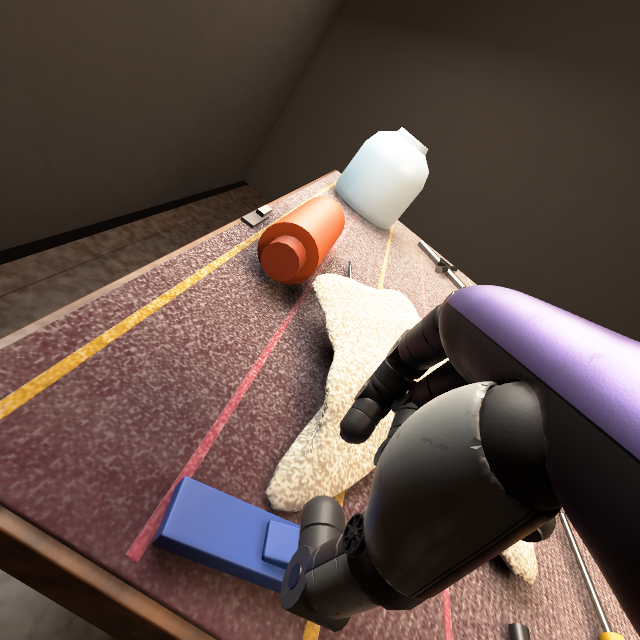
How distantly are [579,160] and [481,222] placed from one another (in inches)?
26.42

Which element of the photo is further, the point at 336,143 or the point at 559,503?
the point at 336,143

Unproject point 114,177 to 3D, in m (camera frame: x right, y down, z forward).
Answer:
(-0.800, -0.555, 1.481)

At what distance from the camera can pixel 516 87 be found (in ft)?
7.747

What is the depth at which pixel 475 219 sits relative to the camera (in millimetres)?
2741

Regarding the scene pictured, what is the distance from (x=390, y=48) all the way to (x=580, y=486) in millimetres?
2937

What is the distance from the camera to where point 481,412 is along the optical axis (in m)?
0.123

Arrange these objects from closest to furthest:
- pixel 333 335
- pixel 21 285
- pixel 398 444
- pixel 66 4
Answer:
pixel 398 444
pixel 333 335
pixel 66 4
pixel 21 285

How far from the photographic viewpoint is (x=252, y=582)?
0.903ft

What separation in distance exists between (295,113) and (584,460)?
3005 mm

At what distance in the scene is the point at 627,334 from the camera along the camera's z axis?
286.7 cm

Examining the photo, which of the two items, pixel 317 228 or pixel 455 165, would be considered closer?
pixel 317 228

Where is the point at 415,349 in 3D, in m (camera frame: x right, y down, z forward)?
(0.063, 0.019, 0.251)

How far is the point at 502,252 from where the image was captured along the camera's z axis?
2800mm

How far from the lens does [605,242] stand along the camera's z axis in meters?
2.630

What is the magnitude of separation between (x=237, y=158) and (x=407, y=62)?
1.247 m

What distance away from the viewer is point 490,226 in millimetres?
2740

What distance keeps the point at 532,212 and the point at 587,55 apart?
0.908 m

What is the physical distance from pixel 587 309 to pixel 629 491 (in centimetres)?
338.4

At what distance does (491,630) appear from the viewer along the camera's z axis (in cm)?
37.9

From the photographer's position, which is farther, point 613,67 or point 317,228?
point 613,67

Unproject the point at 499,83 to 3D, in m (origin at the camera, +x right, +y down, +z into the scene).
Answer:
(1.119, -1.474, 2.370)

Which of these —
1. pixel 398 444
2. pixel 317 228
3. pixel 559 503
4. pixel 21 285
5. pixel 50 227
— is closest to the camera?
pixel 559 503
